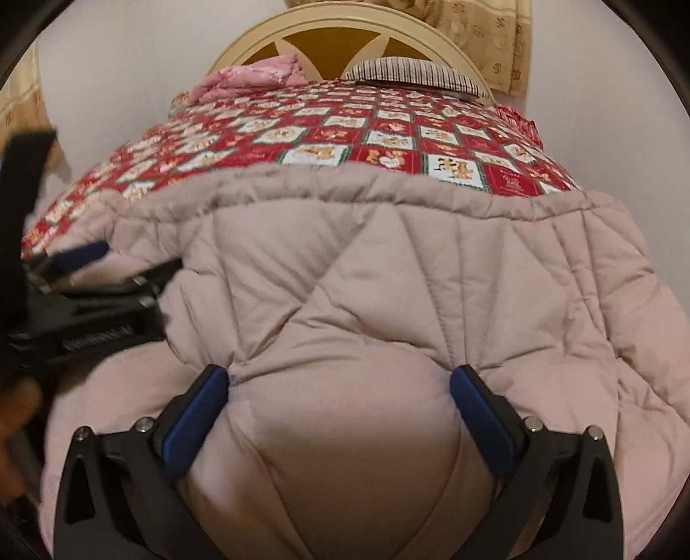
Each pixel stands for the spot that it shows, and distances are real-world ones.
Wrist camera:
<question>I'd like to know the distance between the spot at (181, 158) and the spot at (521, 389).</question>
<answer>0.522 metres</answer>
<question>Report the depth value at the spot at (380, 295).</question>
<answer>0.111 metres</answer>
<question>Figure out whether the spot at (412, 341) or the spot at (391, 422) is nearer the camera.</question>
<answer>the spot at (391, 422)</answer>
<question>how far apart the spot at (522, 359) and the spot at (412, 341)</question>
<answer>0.055 metres</answer>
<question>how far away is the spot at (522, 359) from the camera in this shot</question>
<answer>0.098 metres</answer>
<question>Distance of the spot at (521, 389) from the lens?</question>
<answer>0.087 metres</answer>
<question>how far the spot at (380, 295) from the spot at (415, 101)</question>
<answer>0.866 metres</answer>
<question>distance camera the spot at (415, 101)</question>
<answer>0.661 metres</answer>
